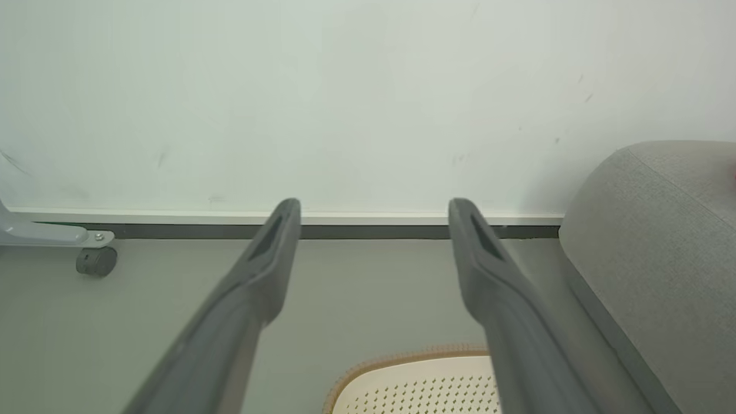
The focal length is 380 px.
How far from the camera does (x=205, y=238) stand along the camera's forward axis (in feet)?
2.605

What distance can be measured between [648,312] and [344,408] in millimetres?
441

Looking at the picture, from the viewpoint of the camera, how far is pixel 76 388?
52.8 centimetres

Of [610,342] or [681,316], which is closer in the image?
[681,316]

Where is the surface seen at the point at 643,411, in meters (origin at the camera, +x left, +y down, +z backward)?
(-0.414, 0.308, -0.543)

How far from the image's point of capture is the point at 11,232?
63.8 cm

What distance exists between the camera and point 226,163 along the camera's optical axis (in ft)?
2.302

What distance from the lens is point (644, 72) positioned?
2.210ft

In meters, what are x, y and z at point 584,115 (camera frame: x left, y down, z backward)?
(-0.426, -0.181, -0.714)

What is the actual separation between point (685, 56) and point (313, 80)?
2.264 ft

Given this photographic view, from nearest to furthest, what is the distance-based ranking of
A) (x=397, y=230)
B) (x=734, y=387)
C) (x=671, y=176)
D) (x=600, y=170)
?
(x=734, y=387)
(x=671, y=176)
(x=600, y=170)
(x=397, y=230)

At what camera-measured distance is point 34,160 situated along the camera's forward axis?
2.155 ft

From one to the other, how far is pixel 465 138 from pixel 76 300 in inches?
30.11

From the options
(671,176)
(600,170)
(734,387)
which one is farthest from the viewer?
(600,170)

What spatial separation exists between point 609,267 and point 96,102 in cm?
88.4

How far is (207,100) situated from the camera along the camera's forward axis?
2.059 ft

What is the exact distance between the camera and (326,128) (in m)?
0.680

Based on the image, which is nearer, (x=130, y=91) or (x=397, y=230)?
(x=130, y=91)

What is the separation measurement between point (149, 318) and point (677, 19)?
1.054 metres

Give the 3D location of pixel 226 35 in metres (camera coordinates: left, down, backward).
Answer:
(0.219, -0.268, -0.571)

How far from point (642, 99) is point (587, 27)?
0.210m

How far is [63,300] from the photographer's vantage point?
2.110ft
